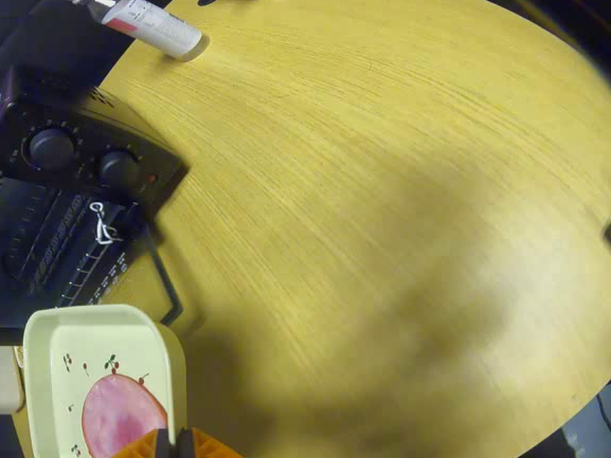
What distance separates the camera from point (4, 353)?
426 mm

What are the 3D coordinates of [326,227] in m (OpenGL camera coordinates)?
(0.016, 0.001, -0.259)

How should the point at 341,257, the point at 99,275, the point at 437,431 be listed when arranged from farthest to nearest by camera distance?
the point at 99,275
the point at 341,257
the point at 437,431

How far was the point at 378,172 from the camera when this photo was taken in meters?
0.250

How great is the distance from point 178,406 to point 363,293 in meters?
0.150

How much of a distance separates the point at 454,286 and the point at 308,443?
167mm

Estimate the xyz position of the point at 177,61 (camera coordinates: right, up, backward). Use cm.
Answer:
(-14.3, 27.1, -40.5)

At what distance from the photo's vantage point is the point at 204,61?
375mm

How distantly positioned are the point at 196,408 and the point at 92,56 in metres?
0.781

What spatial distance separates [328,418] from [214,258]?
18.3 centimetres

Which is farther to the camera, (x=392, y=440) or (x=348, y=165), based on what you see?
(x=348, y=165)

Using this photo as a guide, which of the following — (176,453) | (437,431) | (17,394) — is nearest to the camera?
(176,453)

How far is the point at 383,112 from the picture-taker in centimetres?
25.7

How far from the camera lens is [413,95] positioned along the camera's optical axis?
0.812ft

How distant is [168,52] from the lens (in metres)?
0.372

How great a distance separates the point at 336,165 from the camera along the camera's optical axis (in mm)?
267

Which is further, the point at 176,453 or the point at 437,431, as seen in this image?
the point at 437,431

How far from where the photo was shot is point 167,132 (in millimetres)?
378

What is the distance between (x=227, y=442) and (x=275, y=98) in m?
0.361

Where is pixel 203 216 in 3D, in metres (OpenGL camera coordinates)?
(-0.095, 0.015, -0.319)

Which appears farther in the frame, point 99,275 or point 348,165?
point 99,275

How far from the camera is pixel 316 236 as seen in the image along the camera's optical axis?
0.261m

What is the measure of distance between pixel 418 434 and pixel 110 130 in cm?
34.4
